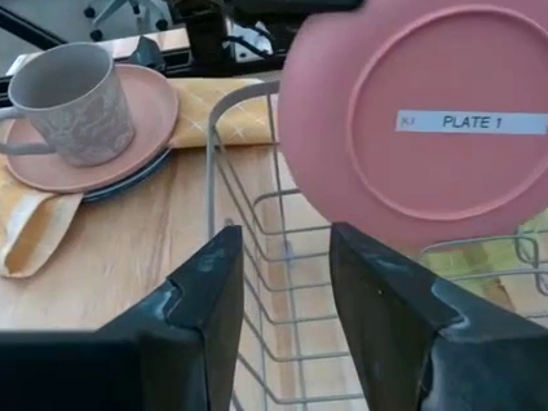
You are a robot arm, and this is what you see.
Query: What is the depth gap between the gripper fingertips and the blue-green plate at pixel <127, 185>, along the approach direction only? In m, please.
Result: About 0.301 m.
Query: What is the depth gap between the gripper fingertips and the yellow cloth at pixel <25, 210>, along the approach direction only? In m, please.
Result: About 0.253 m.
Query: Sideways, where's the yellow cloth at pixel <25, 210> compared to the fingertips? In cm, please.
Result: Left by 21.3 cm.
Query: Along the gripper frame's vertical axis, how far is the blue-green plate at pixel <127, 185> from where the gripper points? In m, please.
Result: Down by 0.102 m.
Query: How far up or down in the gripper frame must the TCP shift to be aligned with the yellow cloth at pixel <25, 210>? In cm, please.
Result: Down by 10.8 cm.
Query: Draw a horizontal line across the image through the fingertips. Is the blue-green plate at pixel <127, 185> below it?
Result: No.
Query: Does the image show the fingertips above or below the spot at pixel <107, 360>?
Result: Above.
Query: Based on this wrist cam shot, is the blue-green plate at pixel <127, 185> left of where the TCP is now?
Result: Yes.
